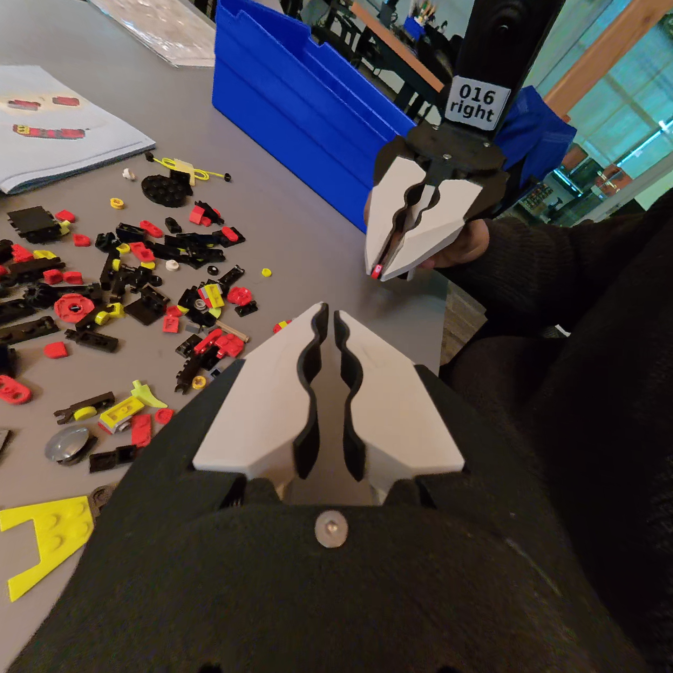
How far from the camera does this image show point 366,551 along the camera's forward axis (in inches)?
1.87

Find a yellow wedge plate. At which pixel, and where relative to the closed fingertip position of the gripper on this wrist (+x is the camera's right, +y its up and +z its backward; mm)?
(47,535), offset (-112, -91, 43)

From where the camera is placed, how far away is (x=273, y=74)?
0.308 metres

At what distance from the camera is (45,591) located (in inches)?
4.11

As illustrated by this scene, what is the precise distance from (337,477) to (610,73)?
6881mm

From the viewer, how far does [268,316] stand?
227 mm

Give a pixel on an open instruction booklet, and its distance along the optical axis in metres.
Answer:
(54, 127), 0.215 metres

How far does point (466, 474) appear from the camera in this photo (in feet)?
0.207

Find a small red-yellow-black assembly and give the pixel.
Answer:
(282,325)

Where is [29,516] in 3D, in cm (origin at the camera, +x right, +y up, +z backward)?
(-11.9, -7.0, -10.9)

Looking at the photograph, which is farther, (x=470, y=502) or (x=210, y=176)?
(x=210, y=176)

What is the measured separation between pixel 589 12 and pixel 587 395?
6.763 meters

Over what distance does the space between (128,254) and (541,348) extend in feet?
1.247

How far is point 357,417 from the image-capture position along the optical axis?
0.076 meters

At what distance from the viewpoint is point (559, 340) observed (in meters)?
0.296

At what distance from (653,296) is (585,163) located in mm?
6622

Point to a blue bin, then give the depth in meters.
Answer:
(298, 109), 0.321 meters

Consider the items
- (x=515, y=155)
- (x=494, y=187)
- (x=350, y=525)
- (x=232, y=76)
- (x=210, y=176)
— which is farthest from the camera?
(x=515, y=155)

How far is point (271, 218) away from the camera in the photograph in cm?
29.9

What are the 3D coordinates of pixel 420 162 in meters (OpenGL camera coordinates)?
(0.060, 0.124, -0.200)

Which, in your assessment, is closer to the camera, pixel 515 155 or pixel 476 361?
pixel 476 361
